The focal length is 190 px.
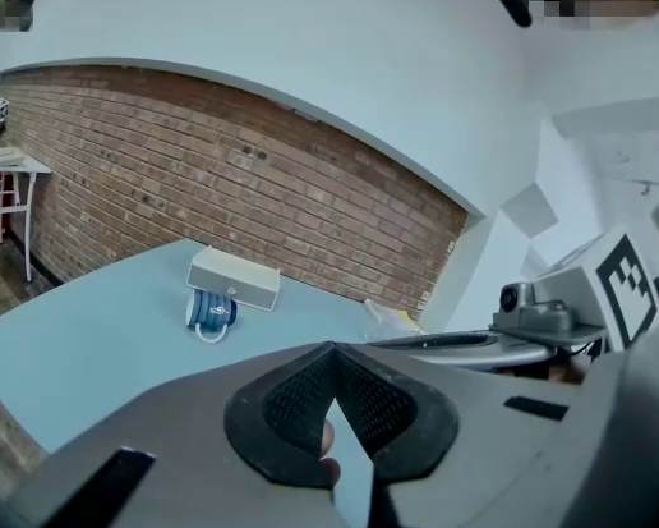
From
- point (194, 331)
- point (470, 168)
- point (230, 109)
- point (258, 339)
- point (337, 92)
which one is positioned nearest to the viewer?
point (194, 331)

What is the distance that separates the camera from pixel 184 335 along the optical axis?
0.30 m

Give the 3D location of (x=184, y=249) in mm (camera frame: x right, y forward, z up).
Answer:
(-527, 603, 45)

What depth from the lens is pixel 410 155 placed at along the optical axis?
64.8cm

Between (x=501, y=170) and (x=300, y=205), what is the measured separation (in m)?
1.02

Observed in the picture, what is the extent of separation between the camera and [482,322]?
2.842 ft

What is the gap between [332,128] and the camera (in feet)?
2.28

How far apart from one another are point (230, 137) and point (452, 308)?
4.104 ft

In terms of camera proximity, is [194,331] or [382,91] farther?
[382,91]

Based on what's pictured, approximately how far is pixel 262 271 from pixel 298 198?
13.87 inches

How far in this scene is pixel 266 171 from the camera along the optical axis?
2.304ft

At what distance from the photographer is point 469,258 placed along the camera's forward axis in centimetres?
83.0

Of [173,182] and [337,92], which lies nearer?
[337,92]

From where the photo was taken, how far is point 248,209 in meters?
0.73

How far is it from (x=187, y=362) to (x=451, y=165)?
1043 millimetres

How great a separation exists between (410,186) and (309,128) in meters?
0.52

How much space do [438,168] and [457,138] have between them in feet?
0.61

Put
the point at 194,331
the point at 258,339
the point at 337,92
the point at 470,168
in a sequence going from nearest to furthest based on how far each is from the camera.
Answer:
the point at 194,331 → the point at 258,339 → the point at 337,92 → the point at 470,168

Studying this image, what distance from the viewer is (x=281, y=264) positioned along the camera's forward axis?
31.98 inches

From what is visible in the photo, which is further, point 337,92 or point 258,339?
point 337,92

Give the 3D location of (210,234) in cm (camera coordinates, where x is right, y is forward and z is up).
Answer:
(-50.1, 72.6, 11.8)

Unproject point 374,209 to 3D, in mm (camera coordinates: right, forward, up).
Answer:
(201, 819, 242)

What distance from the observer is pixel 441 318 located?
2.881 ft
